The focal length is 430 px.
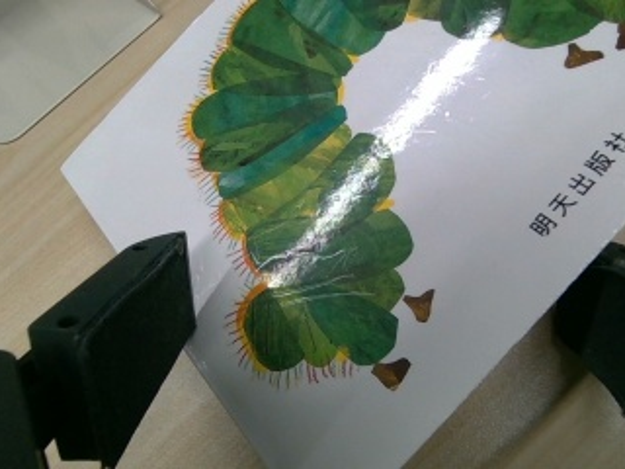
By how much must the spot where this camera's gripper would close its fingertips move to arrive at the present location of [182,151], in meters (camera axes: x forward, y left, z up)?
(0.003, 0.052, 0.030)

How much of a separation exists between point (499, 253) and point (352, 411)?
0.138 feet

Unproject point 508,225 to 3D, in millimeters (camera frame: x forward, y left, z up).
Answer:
(81, -39, 2)

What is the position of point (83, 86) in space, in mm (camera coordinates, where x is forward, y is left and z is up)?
(182, 95, 61)

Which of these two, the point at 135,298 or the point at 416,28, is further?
the point at 416,28

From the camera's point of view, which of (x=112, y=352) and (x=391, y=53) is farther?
(x=391, y=53)

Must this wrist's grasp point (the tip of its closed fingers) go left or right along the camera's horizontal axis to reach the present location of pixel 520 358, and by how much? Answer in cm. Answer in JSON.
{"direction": "right", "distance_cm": 3.2}

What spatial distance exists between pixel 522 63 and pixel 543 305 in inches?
1.98

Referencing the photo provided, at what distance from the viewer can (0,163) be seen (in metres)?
0.17

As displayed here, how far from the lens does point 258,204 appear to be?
0.10 meters

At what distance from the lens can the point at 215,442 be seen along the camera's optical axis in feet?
0.36

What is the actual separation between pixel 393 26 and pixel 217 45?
0.170ft

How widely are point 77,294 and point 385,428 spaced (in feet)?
0.19

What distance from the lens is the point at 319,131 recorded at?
100 mm

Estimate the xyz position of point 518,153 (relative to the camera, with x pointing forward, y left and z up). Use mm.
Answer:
(83, -42, 16)

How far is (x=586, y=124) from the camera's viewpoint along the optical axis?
78 mm

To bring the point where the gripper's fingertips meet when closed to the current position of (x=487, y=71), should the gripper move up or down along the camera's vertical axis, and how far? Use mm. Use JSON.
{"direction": "up", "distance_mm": 43}

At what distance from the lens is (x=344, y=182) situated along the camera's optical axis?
9.5 centimetres

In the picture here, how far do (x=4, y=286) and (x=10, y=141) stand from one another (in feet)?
0.21

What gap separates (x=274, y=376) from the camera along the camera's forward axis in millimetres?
89

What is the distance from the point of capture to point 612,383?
7.9 cm

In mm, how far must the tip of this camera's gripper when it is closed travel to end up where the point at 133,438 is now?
79

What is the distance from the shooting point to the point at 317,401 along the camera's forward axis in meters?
0.09

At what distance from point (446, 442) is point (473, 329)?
3.4cm
